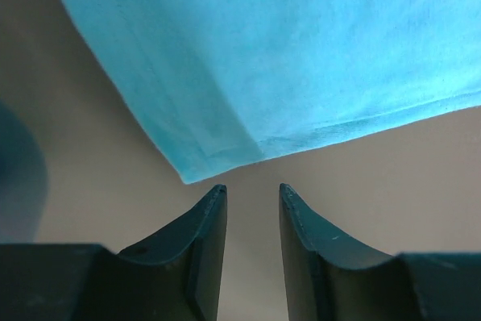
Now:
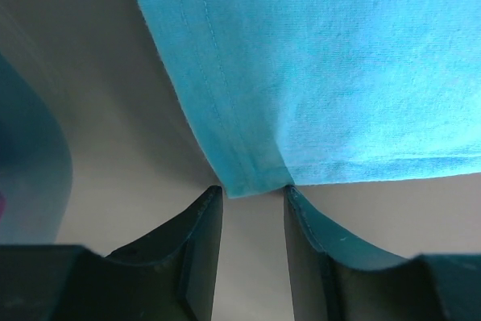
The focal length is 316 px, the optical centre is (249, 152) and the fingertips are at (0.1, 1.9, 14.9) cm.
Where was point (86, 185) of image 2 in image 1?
[62, 186]
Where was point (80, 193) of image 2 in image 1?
[58, 195]
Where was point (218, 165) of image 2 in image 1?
[171, 155]
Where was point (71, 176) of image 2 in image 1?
[48, 179]
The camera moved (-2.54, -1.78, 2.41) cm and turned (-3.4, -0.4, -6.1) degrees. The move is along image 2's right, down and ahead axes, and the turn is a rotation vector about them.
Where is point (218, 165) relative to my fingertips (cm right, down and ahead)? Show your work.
Same point in image 1: (171, 155)
Lens distortion: small
With the camera's turn undone = (171, 155) rotated by (3.4, 0.4, 6.1) degrees = (174, 128)
Disparity in x = 174 - 218 = -44 px
Pixels from centre = 174 - 249 = -75 px
Depth = (focal length * move right - pixels from centre * move ahead) / disparity = (316 * (-2.54) - (-75) * 2.41) / (-44) = (-802.64 - (-180.75)) / (-44) = -621.89 / (-44) = 14.1 cm
Right of the camera = (x - centre x) * depth / focal length = (218 - 249) * 14.1 / 316 = -1.4 cm
Down from the camera = (y - centre y) * depth / focal length = (165 - 152) * 14.1 / 316 = 0.6 cm
From the fingertips = (right, down, depth) - fingertips = (-1.4, 0.6, 14.1) - (0.1, 1.9, 14.9) = (-1.5, -1.3, -0.8) cm
If I closed now, would that point be between the fingertips? maybe
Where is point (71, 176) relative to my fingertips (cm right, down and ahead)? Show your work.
Same point in image 1: (48, 179)
Lens distortion: small
With the camera's turn undone = (48, 179) rotated by (3.4, 0.4, 6.1) degrees = (51, 139)
Disparity in y = 139 - 176 = -37 px
Pixels from centre = 139 - 152 = -13 px
Depth = (focal length * move down - pixels from centre * move ahead) / disparity = (316 * (-1.78) - (-13) * 2.41) / (-37) = (-562.48 - (-31.33)) / (-37) = -531.15 / (-37) = 14.4 cm
Right of the camera = (x - centre x) * depth / focal length = (71 - 249) * 14.4 / 316 = -8.1 cm
Down from the camera = (y - centre y) * depth / focal length = (176 - 152) * 14.4 / 316 = 1.1 cm
From the fingertips = (right, down, depth) - fingertips = (-8.1, 1.1, 14.4) - (0.1, 1.9, 14.9) = (-8.2, -0.8, -0.5) cm
If I closed now, would that point be between the fingertips? no
